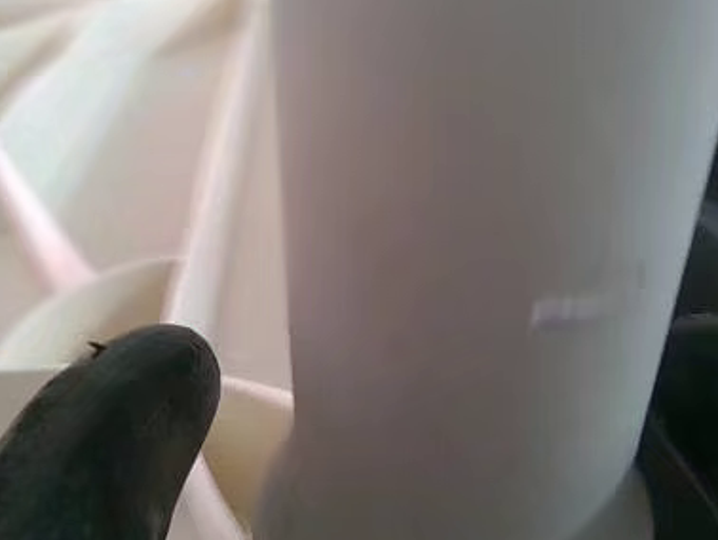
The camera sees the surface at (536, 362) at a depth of 2.4 inches.
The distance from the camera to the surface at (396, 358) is 2.4 inches.
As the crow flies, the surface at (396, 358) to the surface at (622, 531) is 1.3 inches.
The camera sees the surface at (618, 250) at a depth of 2.4 inches.
